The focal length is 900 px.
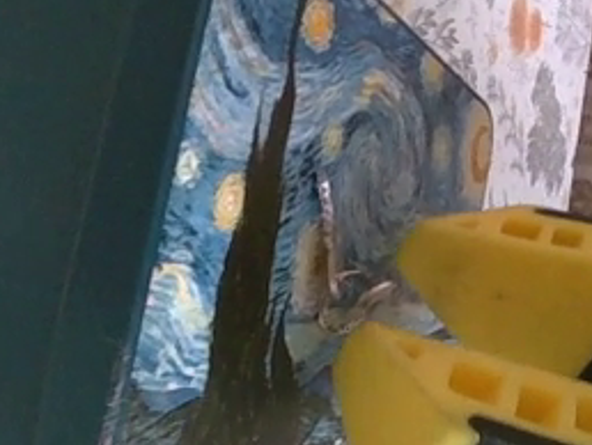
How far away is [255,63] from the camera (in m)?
0.172

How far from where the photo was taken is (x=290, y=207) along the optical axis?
0.191 meters

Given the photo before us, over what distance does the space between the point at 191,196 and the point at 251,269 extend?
27 mm

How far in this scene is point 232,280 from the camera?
176 mm

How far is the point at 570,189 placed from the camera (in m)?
0.797

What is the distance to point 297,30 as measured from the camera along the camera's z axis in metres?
0.184

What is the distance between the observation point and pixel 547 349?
22.7cm

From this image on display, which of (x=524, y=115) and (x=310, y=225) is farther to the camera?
(x=524, y=115)

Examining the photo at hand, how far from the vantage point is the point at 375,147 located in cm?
22.4

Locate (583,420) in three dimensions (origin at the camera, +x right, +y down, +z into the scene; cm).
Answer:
(5.3, 3.6, 16.2)

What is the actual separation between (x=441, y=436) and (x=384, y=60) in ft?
0.333

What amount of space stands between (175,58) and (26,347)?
0.057m

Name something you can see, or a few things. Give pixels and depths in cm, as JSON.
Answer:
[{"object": "key", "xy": [329, 207], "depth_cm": 20.7}]

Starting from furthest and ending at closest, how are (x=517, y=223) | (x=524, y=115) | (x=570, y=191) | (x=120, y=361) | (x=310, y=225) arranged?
(x=570, y=191), (x=524, y=115), (x=517, y=223), (x=310, y=225), (x=120, y=361)

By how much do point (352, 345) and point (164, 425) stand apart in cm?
4.3

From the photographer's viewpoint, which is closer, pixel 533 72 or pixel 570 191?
pixel 533 72

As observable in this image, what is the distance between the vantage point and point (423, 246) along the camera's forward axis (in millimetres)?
229

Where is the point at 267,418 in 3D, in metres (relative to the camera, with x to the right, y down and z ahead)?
(-0.006, 0.042, 0.194)
